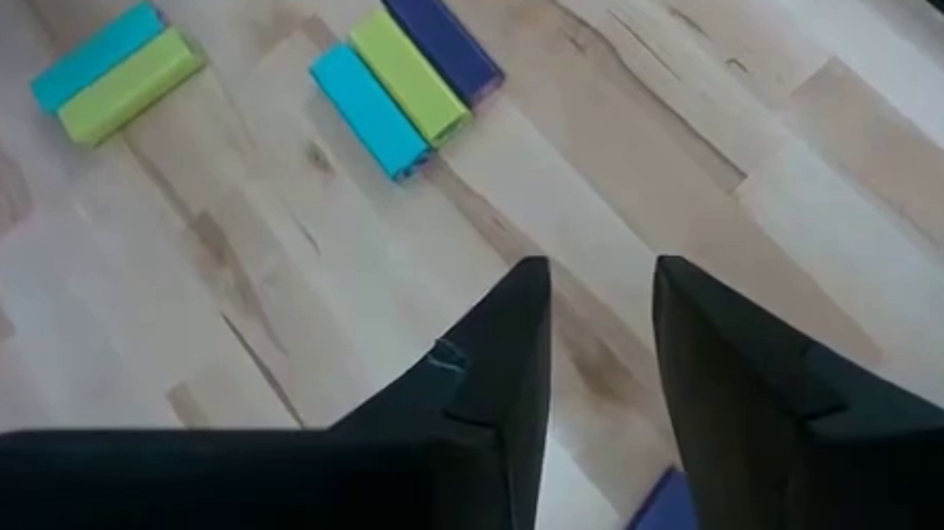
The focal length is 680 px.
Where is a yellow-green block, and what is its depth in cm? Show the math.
Location: (165, 63)
Endpoints: (69, 132), (188, 44)
Size in the image = √((188 − 69)² + (132 − 44)²) = 148 px
True size ≈ 7.6 cm
Distance from the camera = focal length × true size / size in the image = 680 × 7.6 / 148 = 34.9 cm
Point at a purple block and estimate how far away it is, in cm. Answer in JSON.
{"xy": [456, 55], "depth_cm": 33.5}
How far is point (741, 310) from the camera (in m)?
0.084
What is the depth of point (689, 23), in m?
0.340
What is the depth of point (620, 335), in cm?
30.6
